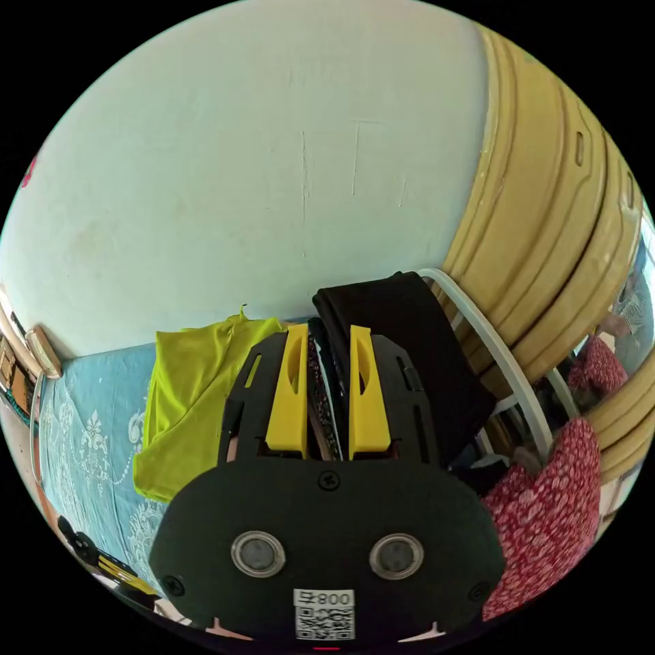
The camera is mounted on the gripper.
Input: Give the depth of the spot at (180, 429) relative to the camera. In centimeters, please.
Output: Somewhere near 20.0 centimeters.
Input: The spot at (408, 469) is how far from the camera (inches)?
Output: Approximately 1.8 inches.
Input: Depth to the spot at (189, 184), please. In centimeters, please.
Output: I'd estimate 30.7 centimeters.
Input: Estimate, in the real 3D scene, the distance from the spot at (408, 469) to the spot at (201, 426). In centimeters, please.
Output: Looks like 28.3 centimeters.
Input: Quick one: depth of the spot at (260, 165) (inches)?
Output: Approximately 13.0 inches.
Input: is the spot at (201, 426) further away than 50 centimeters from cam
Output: Nope
